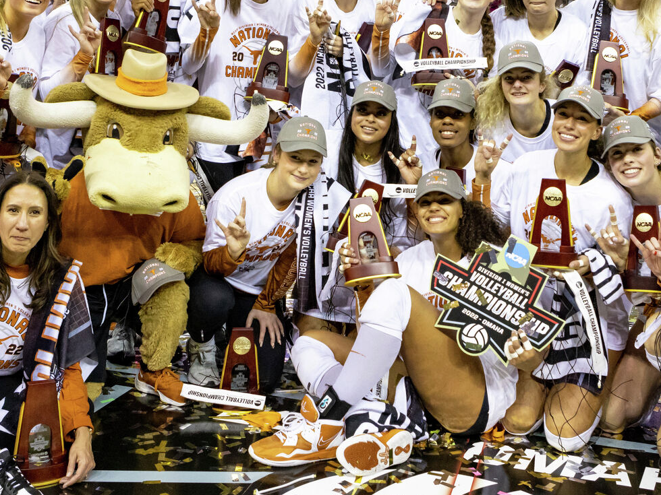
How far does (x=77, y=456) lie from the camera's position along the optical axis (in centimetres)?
374

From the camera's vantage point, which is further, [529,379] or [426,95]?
[426,95]

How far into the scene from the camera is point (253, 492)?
3.65m

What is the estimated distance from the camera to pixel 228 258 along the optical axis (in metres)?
4.62

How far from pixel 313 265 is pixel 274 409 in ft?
2.47

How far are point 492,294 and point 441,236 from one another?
16.7 inches

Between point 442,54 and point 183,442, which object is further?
point 442,54

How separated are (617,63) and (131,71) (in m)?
2.58

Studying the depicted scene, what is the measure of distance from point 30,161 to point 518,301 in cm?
274

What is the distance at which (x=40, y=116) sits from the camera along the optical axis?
4.27 m

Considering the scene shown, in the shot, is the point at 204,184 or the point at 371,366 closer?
the point at 371,366

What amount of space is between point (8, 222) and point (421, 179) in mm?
1850

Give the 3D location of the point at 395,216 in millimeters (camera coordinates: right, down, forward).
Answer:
(346, -165, 4728)

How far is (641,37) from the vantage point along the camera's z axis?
16.9 feet

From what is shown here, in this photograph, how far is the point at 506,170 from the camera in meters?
4.59

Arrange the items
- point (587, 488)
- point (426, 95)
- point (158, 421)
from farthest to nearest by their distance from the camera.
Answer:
point (426, 95)
point (158, 421)
point (587, 488)

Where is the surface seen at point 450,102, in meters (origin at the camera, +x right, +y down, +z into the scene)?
(0.62, -0.75, 4.59)

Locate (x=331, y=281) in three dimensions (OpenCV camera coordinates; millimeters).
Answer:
(7, 172, 4544)

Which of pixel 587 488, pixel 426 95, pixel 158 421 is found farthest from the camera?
pixel 426 95

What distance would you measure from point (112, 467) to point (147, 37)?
7.02 feet

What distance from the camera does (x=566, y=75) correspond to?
5020 millimetres

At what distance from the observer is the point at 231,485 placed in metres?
3.72

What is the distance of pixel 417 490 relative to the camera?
3.69 meters
